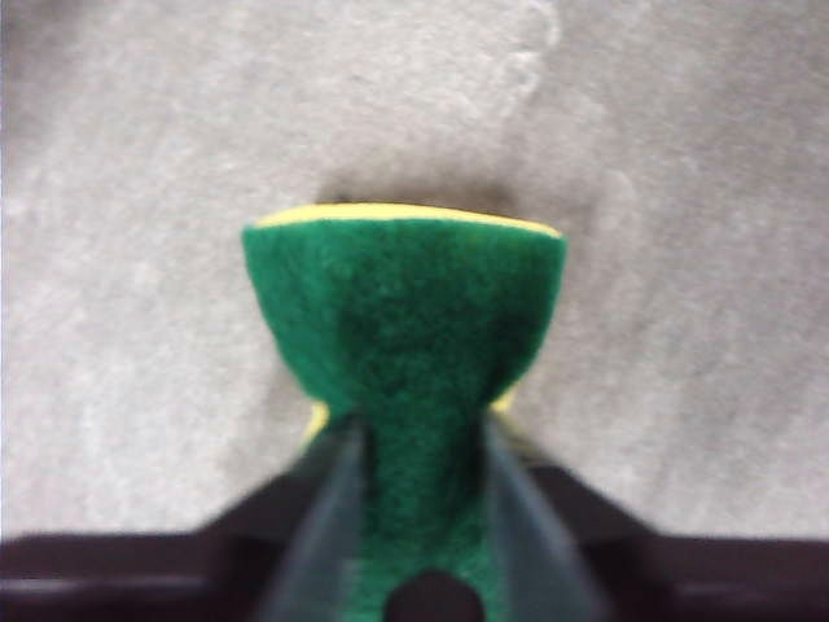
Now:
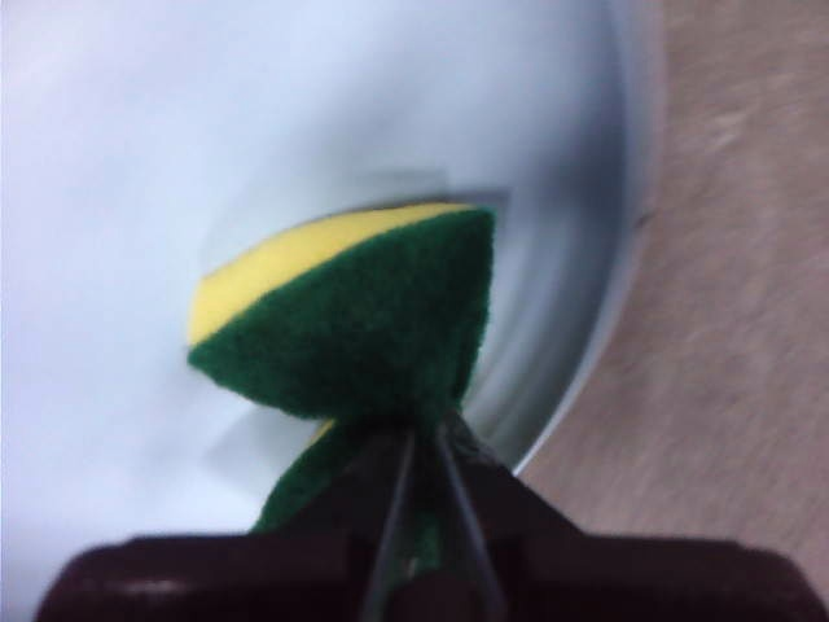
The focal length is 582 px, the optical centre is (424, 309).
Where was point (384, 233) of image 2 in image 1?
moved
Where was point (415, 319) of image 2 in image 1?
moved
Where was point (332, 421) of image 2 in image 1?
moved
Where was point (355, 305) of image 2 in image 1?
moved
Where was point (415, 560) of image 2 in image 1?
on the gripper
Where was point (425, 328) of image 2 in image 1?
moved
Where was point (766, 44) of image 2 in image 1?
out of view
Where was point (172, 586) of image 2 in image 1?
on the gripper
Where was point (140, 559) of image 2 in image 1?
on the gripper
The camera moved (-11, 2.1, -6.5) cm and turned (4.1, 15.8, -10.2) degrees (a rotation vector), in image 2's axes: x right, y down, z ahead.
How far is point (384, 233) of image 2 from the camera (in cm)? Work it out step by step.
Same point in image 1: it moved, so can't triangulate
Depth by eye ~ 14.8 cm
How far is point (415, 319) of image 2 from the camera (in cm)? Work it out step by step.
Same point in image 1: it moved, so can't triangulate
Depth by eye ~ 13.3 cm
